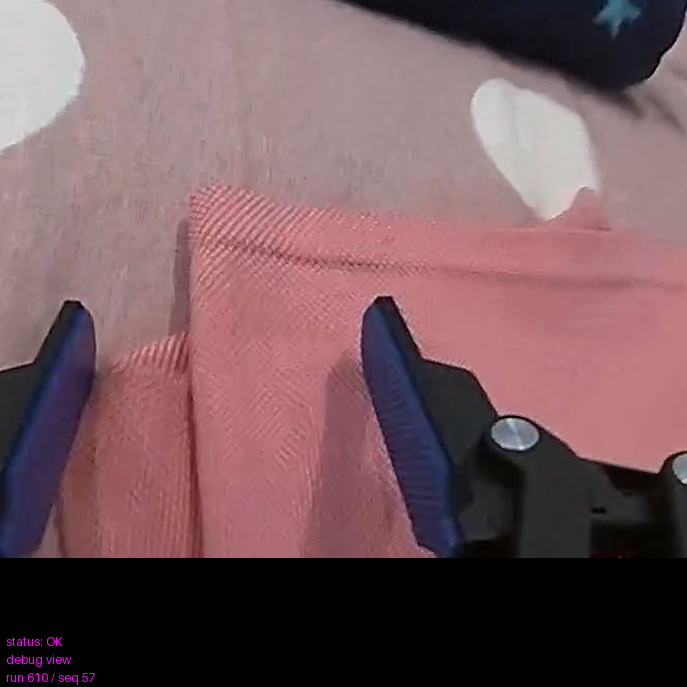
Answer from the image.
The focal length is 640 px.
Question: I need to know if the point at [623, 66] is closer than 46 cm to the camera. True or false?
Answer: True

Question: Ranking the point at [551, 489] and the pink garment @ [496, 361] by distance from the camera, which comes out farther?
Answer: The pink garment @ [496, 361]

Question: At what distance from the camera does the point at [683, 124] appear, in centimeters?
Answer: 31.4 cm

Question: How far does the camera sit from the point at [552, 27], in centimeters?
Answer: 25.7 cm

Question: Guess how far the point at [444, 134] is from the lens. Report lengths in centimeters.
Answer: 20.5 cm

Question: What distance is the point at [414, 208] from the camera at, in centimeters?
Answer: 18.4 cm

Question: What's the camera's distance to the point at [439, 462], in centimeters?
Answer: 8.5 cm

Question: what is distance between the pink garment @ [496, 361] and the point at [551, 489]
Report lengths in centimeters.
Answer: 8.7 cm

